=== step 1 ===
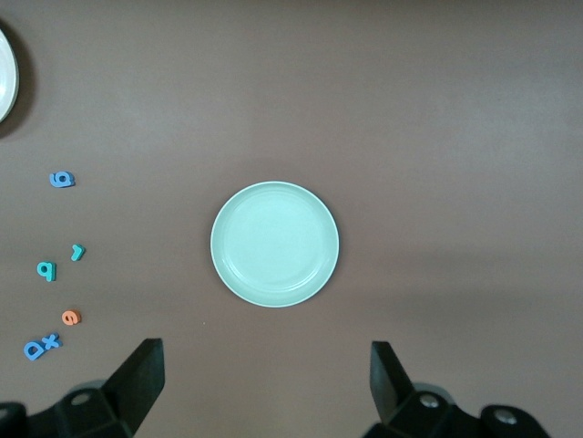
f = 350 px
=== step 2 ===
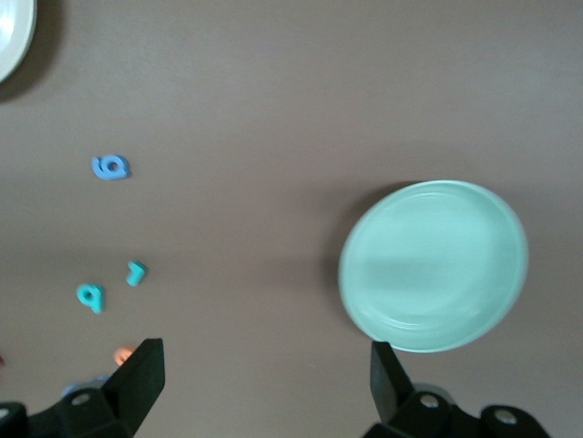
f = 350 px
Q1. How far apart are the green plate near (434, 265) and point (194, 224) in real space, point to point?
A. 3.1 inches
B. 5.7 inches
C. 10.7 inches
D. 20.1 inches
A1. C.

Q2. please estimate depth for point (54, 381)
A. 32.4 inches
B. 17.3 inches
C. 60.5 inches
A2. B.

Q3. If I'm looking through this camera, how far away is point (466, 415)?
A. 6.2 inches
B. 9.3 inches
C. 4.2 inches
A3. C.

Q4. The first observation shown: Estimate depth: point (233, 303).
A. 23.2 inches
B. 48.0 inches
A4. A.

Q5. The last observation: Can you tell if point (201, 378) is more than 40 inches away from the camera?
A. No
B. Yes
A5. A.

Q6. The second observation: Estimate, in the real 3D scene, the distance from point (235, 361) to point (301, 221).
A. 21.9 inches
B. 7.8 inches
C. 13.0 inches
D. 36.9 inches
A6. B.

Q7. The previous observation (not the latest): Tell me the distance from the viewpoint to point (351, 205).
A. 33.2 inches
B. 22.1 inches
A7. B.

